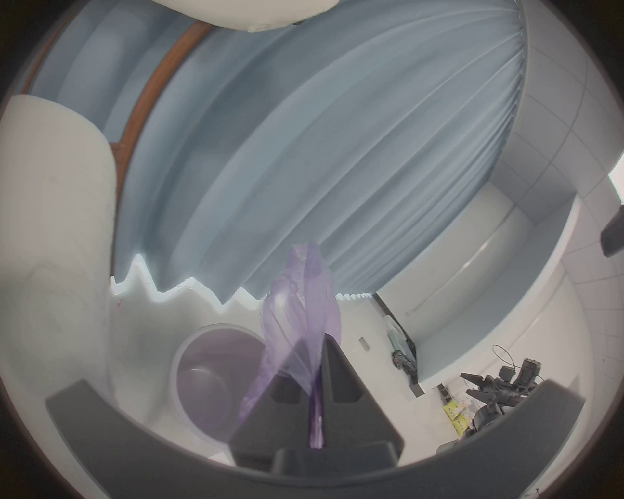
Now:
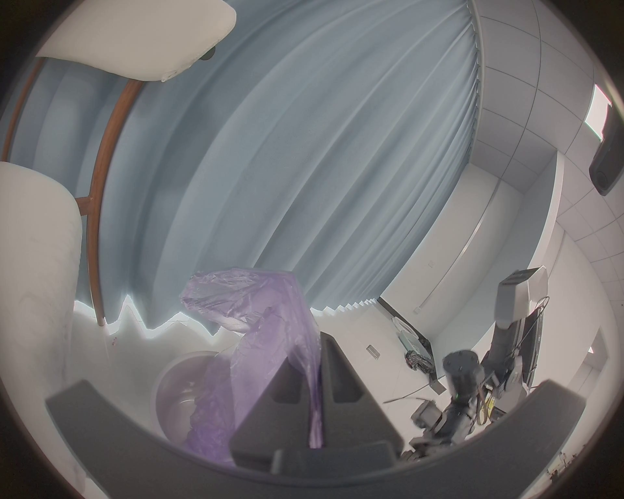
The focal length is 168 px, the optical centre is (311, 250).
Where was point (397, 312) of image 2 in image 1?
[390, 311]
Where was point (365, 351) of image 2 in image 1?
[358, 343]
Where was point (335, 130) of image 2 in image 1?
[386, 126]
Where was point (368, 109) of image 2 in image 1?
[414, 111]
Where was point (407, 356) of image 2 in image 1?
[393, 354]
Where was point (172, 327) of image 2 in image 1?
[181, 292]
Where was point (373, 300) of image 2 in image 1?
[369, 295]
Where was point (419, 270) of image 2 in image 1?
[419, 274]
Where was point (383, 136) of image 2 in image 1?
[423, 141]
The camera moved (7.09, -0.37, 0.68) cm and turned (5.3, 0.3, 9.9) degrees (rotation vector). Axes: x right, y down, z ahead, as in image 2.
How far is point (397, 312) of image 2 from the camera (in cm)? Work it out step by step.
Match in image 1: (390, 311)
Lens distortion: too large to triangulate
Depth by eye ≈ 217.1 cm
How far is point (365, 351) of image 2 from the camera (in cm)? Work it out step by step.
Match in image 1: (358, 343)
Lens distortion: too large to triangulate
Depth by eye ≈ 103.7 cm
